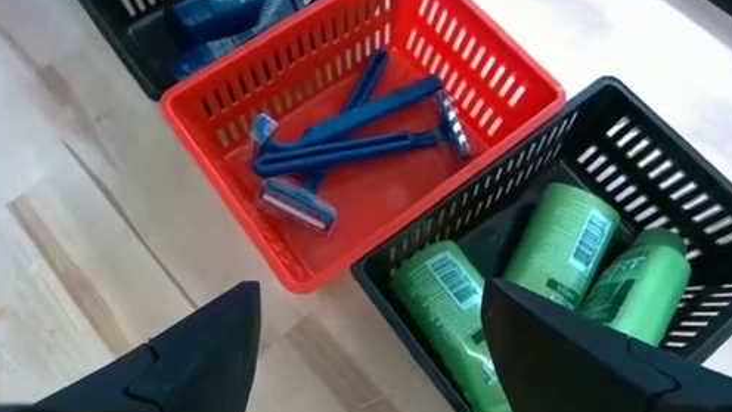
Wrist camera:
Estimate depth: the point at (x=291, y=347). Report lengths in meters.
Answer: 0.231 m
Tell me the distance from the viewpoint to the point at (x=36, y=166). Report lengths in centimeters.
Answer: 25.9 cm
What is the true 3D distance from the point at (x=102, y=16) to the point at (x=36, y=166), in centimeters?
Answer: 9.0 cm
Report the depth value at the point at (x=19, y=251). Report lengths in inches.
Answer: 9.5 in
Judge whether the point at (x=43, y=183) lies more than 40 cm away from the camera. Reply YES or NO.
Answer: NO
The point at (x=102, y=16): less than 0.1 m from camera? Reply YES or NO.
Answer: NO
